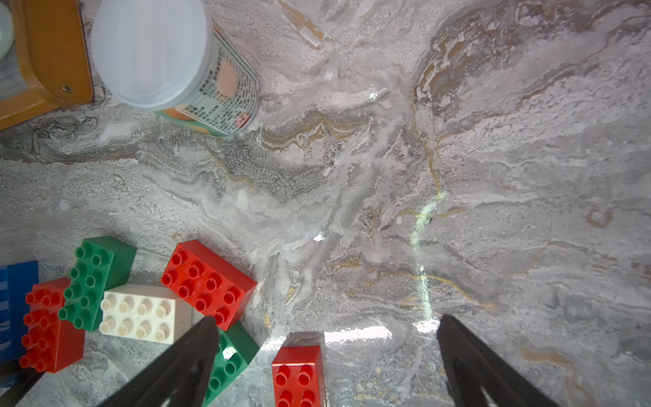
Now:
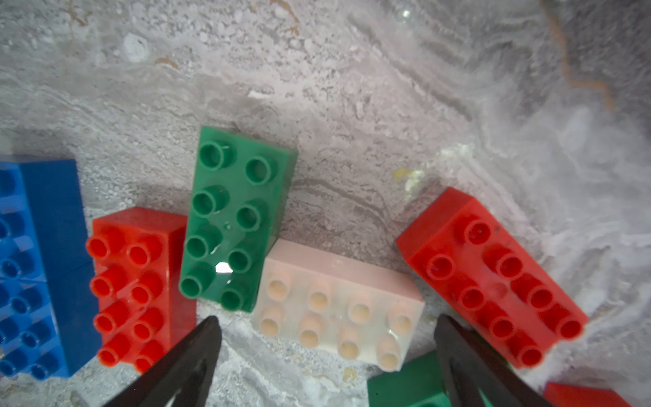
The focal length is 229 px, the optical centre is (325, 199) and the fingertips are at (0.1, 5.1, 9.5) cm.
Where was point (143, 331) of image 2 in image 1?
[43, 344]
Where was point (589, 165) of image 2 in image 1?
[253, 214]
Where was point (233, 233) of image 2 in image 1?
[86, 284]
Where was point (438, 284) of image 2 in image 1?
[170, 288]
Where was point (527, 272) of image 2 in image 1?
[214, 272]
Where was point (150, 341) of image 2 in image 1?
[45, 349]
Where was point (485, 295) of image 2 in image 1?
[188, 288]
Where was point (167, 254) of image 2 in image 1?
[61, 301]
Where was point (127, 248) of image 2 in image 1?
[42, 298]
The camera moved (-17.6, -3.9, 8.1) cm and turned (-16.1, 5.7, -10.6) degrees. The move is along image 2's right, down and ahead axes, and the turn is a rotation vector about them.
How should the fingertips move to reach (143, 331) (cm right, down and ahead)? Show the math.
In image 1: (43, 344)
Lens distortion: small
Without the rotation = (43, 344) rotated by (16.1, -5.7, 10.6) degrees = (-4, 224)
Shift in x = -4 - 143 = -147 px
Pixels from centre = -4 - 325 = -329 px
Depth = (focal length × move right - pixels from centre × move ahead) / shift = (229 × (-17.6) - (-329) × 8.1) / (-147) = (-4030.4 - (-2664.9)) / (-147) = -1365.5 / (-147) = 9.3 cm
Right of the camera ≈ -7.4 cm
Down from the camera ≈ 5.0 cm
Offset = (right, down, depth) - fingertips = (-7.4, 5.0, 9.3) - (0.1, 5.1, 9.5) = (-7.5, -0.1, -0.2) cm
Is that point where the fingertips would close? no
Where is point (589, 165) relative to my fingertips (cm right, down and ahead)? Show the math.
In image 1: (253, 214)
Lens distortion: small
Without the rotation = (253, 214) rotated by (16.1, -5.7, 10.6) degrees = (229, 132)
Shift in x = 229 - 589 = -360 px
Pixels from centre = 229 - 325 = -96 px
Depth = (focal length × move right - pixels from centre × move ahead) / shift = (229 × (-17.6) - (-96) × 8.1) / (-360) = (-4030.4 - (-777.6)) / (-360) = -3252.8 / (-360) = 9.0 cm
Right of the camera = (x - centre x) × depth / focal length = (589 - 325) × 9.0 / 229 = 10.4 cm
Down from the camera = (y - centre y) × depth / focal length = (165 - 199) × 9.0 / 229 = -1.3 cm
Offset = (right, down, depth) - fingertips = (10.4, -1.3, 9.0) - (0.1, 5.1, 9.5) = (10.3, -6.4, -0.5) cm
Is that point where the fingertips would close? no
